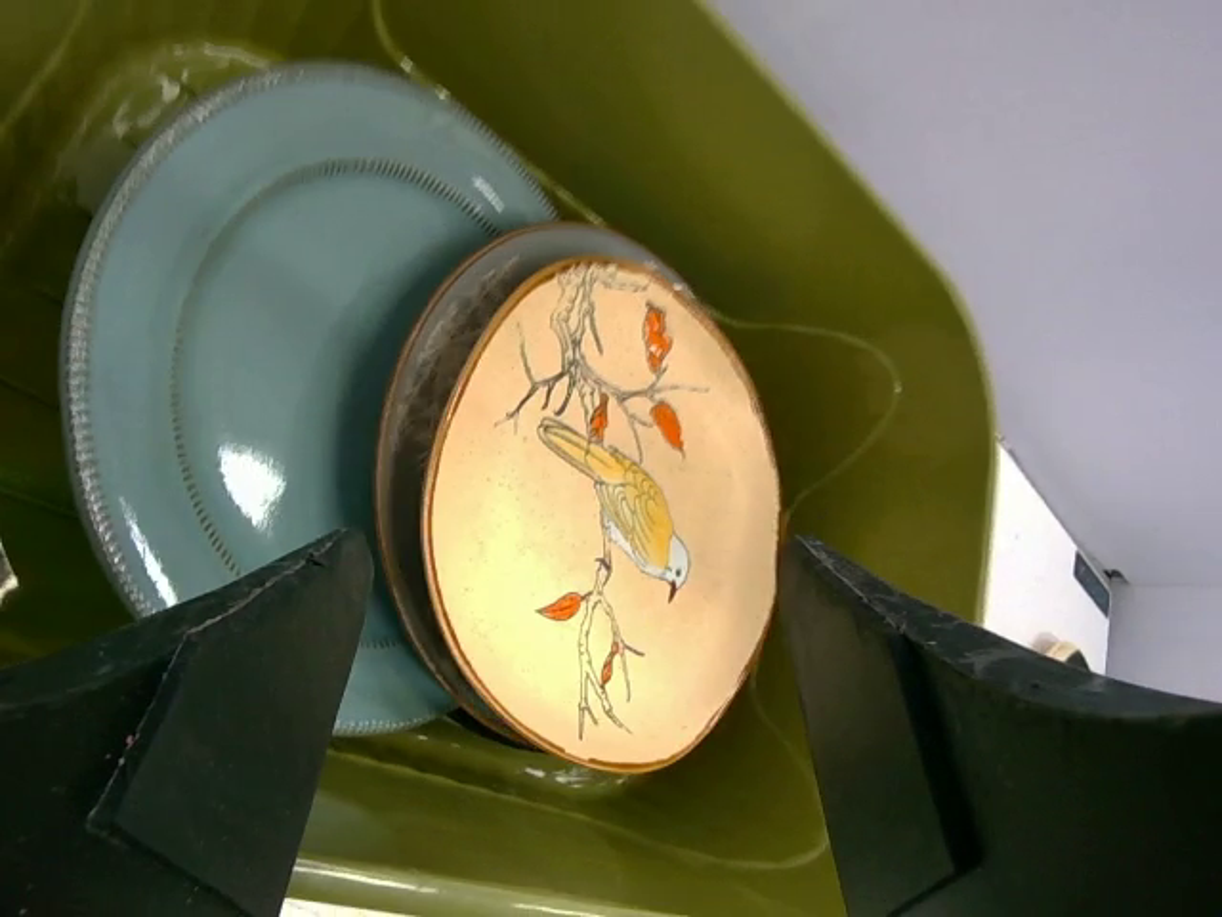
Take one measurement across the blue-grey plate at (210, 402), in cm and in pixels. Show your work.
Physical span ~ 9.4 cm
Opposite edges: (84, 242), (378, 406)
Apparent span = sqrt((378 - 84)**2 + (406 - 242)**2) = 337 px
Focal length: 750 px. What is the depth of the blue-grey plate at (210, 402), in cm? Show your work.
Depth = focal length * physical span / apparent span = 750 * 9.4 / 337 = 20.9 cm
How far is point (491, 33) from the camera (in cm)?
27.6
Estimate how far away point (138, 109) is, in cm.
27.0
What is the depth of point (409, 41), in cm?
28.6
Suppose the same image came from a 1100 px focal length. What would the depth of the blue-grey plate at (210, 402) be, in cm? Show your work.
Depth = focal length * physical span / apparent span = 1100 * 9.4 / 337 = 30.7 cm
